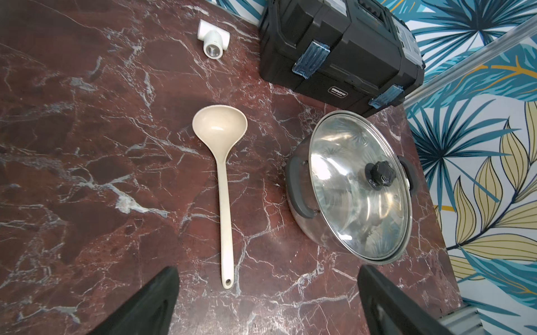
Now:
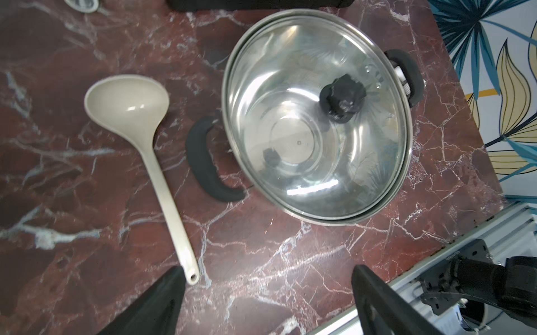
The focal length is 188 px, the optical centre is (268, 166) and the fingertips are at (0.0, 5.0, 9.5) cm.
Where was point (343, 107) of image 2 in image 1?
[382, 180]
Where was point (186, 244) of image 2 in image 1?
[230, 249]
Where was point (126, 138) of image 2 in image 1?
[209, 147]
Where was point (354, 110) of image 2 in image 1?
[388, 184]
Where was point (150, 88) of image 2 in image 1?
[241, 120]
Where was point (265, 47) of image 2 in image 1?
[335, 126]
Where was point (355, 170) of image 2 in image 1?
[366, 229]
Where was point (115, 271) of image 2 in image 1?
[169, 253]
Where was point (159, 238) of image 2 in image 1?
[211, 236]
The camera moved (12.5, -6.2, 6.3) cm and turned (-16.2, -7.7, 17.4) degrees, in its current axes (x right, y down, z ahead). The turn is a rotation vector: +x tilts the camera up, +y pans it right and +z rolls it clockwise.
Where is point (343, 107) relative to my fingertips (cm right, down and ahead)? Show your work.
In image 1: (382, 180)
Lens distortion: small
With the camera's turn undone = (382, 180) rotated by (16.2, 7.7, -17.4) degrees = (417, 81)
Shift in x = 417 - 343 = 74 px
Pixels from centre = 417 - 268 = 149 px
Depth = (focal length * move right - pixels from centre * move ahead) / shift = (188 * 12.5 - 149 * 6.3) / 74 = (2350 - 938.7) / 74 = 1411.3 / 74 = 19.1 cm
Right of the camera ≈ 7.7 cm
Down from the camera ≈ -5.6 cm
Offset = (right, down, depth) - fingertips = (7.7, -5.6, 19.1) - (0.0, 5.0, 9.5) = (7.7, -10.6, 9.6) cm
Between the fingers? no
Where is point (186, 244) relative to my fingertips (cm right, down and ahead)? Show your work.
In image 1: (230, 249)
Lens distortion: small
With the camera's turn undone = (230, 249) rotated by (16.2, 7.7, -17.4) degrees = (274, 194)
Shift in x = 274 - 186 = 88 px
Pixels from centre = 274 - 268 = 6 px
Depth = (focal length * move right - pixels from centre * move ahead) / shift = (188 * 12.5 - 6 * 6.3) / 88 = (2350 - 37.8) / 88 = 2312.2 / 88 = 26.3 cm
Right of the camera ≈ -11.4 cm
Down from the camera ≈ 10.2 cm
Offset = (right, down, depth) - fingertips = (-11.4, 10.2, 26.3) - (0.0, 5.0, 9.5) = (-11.4, 5.2, 16.8) cm
Between the fingers? no
